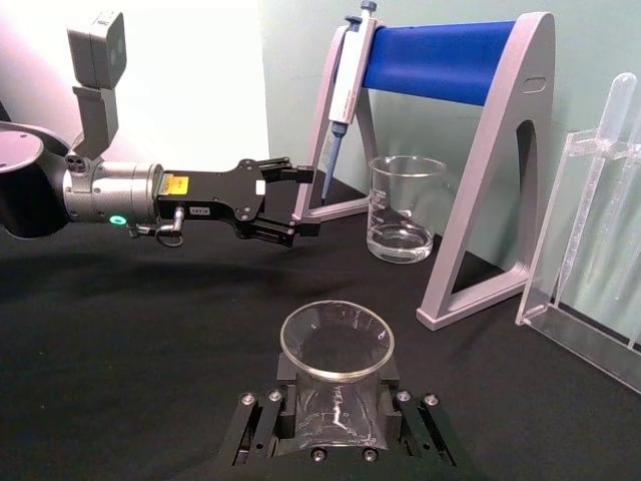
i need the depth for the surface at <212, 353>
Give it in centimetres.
The surface at <212, 353> sits about 35.1 centimetres away.

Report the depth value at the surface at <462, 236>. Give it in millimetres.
Depth: 347 millimetres.

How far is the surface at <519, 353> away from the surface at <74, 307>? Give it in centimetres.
Around 44.3 centimetres, point to point.

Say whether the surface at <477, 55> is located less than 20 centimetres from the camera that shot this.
No.

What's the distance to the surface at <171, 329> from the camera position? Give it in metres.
0.381 metres.

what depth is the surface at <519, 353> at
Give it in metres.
It's roughly 0.349 metres from the lens.

